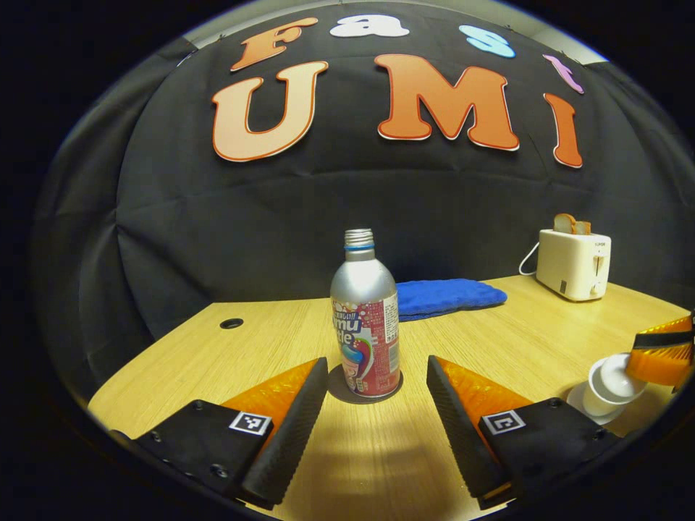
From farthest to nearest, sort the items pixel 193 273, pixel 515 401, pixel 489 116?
pixel 193 273
pixel 489 116
pixel 515 401

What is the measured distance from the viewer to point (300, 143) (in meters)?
0.429

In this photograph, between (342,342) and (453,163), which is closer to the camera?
(342,342)

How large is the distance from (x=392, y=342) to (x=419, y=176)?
0.403 meters

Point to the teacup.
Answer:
[604,383]

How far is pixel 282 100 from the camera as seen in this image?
0.393 meters

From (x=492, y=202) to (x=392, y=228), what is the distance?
26.6 cm

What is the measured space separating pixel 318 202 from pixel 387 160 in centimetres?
17.7

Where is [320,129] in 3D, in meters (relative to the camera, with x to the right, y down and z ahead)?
(-0.066, -0.315, 0.420)

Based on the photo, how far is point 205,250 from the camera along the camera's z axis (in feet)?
1.639

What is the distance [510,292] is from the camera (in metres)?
0.412

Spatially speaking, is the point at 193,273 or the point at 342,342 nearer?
the point at 342,342

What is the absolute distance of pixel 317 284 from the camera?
528 millimetres

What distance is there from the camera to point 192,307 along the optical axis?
21.44 inches

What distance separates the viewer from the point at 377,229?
487 mm

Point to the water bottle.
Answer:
[365,340]

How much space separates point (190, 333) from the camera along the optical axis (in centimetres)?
35.7

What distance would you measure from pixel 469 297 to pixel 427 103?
489 mm

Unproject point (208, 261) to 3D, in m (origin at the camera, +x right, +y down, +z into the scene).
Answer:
(-0.350, 0.001, 0.509)
